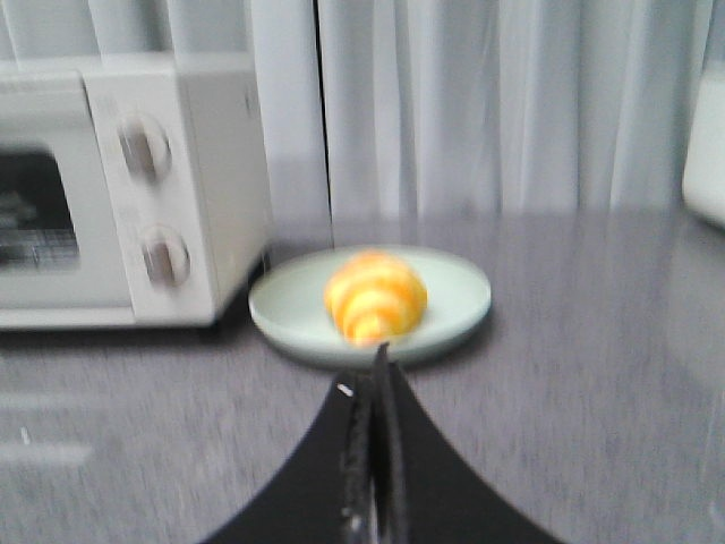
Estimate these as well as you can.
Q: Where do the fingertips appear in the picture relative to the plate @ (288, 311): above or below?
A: below
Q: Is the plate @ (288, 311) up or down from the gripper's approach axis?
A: down
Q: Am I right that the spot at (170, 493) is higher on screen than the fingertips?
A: no
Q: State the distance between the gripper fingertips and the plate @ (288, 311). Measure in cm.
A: about 36.3 centimetres
